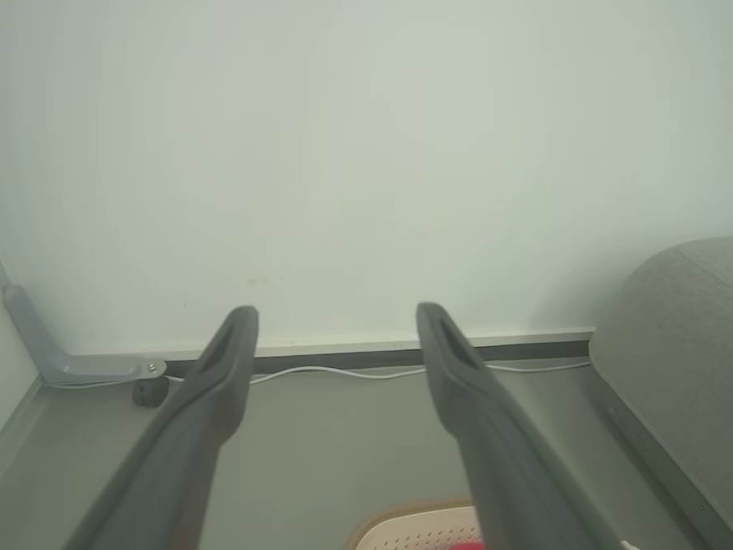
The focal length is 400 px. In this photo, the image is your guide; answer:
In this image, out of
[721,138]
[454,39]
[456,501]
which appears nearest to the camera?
[456,501]

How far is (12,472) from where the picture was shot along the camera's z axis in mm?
576

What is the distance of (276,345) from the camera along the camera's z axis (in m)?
0.769

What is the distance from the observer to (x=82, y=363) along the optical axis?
26.81 inches

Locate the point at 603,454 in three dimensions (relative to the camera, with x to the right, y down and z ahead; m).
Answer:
(0.404, 0.306, 0.676)

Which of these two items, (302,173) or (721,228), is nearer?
(302,173)

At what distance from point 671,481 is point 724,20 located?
2.154 ft

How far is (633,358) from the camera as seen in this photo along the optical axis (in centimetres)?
61.0

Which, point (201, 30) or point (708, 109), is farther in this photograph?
point (708, 109)

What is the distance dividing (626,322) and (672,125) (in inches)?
12.53

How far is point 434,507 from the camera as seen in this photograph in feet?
1.390

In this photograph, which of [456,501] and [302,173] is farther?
[302,173]

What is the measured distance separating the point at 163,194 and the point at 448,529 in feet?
1.936

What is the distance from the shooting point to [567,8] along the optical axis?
53.1 cm

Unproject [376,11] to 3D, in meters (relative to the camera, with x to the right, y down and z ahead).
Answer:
(0.013, -0.332, 0.505)

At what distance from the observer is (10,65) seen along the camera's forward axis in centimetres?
46.8

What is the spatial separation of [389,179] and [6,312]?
644mm

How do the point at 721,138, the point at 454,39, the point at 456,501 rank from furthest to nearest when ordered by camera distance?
the point at 721,138
the point at 454,39
the point at 456,501

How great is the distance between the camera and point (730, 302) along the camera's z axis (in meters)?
0.489

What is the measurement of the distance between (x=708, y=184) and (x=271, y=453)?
88.0 centimetres

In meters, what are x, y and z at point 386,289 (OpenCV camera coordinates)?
(0.038, 0.026, 0.738)

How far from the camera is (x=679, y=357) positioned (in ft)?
1.748

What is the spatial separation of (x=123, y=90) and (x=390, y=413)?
2.149 feet
